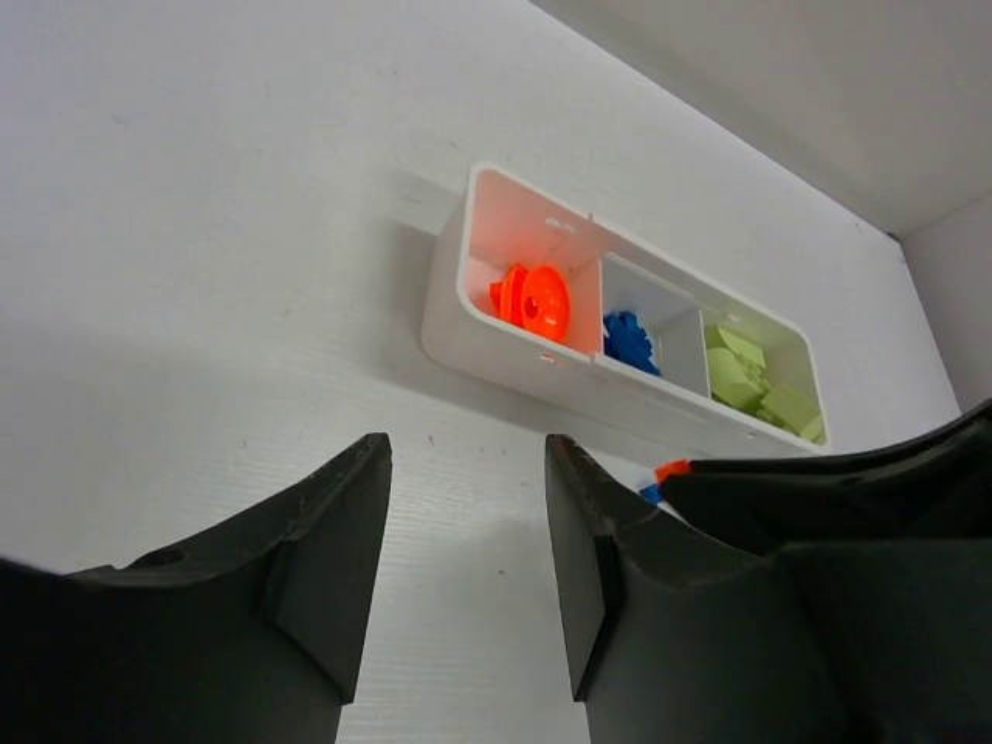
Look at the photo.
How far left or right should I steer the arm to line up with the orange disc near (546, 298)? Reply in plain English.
The left/right gap between the gripper fingers and the orange disc near (546, 298) measures 33 millimetres to the right.
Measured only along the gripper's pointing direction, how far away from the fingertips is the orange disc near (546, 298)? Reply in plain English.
Depth-wise, along the approach, the orange disc near (546, 298) lies in front of the fingers by 171 millimetres.
